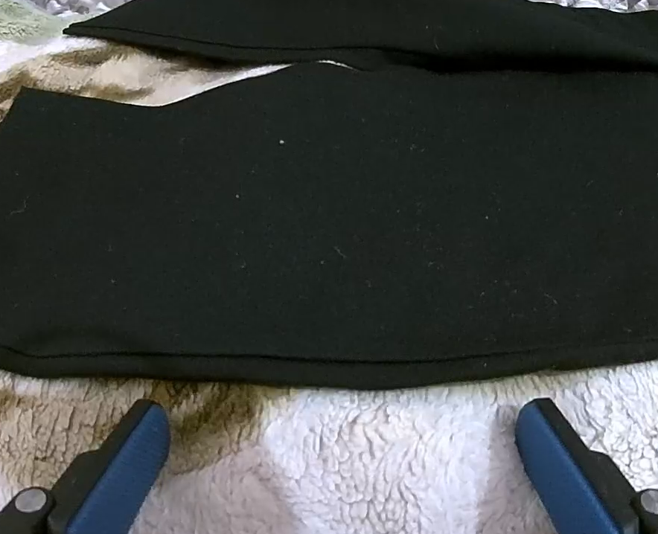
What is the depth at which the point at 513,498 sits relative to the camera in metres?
0.093

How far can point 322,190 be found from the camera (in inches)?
6.18

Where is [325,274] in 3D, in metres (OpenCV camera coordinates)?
(-0.001, 0.002, 0.132)

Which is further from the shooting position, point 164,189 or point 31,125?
point 31,125

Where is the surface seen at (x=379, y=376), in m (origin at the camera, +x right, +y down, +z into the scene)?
(0.013, 0.028, 0.112)

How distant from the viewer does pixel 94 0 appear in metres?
0.375

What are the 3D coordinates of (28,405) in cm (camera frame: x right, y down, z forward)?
(-9.4, 4.3, 11.5)

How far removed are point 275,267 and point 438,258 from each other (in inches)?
1.92

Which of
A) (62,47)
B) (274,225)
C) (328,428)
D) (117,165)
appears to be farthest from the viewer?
(62,47)

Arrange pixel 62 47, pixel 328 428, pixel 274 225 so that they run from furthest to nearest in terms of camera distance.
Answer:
pixel 62 47 → pixel 274 225 → pixel 328 428

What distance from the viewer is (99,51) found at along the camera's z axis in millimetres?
240

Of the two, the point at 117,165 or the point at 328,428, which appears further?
the point at 117,165

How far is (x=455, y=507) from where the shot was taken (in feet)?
0.306

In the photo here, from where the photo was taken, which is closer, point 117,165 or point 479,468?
point 479,468

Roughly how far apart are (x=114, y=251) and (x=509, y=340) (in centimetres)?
12.5

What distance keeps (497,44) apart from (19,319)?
27.3cm

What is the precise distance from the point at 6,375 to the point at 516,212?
18.3 centimetres

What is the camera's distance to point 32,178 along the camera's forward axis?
0.162 metres

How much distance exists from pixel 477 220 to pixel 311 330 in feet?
0.219

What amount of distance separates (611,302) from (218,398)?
0.117 m

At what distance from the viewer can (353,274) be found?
5.17 inches

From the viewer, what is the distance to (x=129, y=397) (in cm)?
11.8

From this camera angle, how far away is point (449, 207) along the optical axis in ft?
0.490
